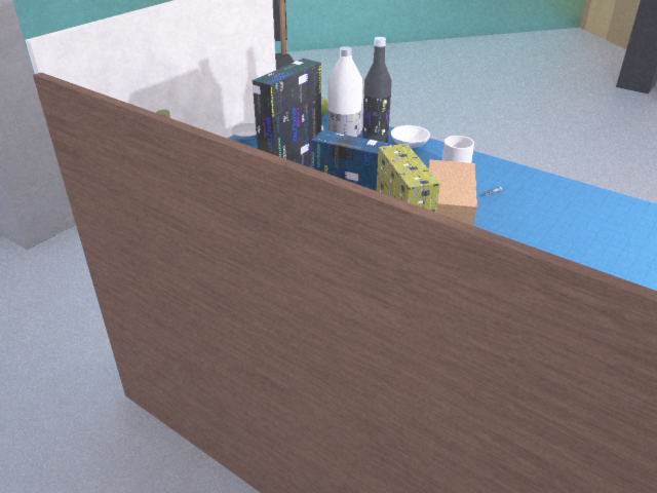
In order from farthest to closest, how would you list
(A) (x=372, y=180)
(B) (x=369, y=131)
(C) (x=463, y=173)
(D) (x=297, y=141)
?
(B) (x=369, y=131), (D) (x=297, y=141), (C) (x=463, y=173), (A) (x=372, y=180)

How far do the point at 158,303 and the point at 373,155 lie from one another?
1.992ft

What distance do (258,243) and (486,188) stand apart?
0.734 m

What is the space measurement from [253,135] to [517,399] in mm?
1156

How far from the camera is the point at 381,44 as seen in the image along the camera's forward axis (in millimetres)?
1607

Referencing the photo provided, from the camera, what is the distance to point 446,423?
3.299ft

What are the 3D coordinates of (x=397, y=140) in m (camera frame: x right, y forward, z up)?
(0.197, 1.726, 0.302)

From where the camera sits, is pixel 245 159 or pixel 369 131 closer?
pixel 245 159

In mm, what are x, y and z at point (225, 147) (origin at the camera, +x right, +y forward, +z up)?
(-171, 1009, 165)

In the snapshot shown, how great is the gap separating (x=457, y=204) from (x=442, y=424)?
1.701ft

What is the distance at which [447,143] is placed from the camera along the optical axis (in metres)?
1.628

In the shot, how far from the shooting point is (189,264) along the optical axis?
125.8 cm

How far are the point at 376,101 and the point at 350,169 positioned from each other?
0.405 metres

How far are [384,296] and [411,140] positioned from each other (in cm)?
94.0

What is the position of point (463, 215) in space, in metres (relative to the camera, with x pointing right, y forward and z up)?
(0.301, 1.353, 0.070)

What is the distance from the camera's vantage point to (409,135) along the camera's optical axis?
180.1cm

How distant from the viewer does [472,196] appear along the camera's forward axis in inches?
53.95

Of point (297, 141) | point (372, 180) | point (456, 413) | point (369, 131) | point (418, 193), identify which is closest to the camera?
point (456, 413)

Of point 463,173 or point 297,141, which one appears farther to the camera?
point 297,141

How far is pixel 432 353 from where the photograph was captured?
94.5 cm

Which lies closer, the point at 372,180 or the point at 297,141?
the point at 372,180

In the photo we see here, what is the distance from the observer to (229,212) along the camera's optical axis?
1.088 meters

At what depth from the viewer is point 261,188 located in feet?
3.294
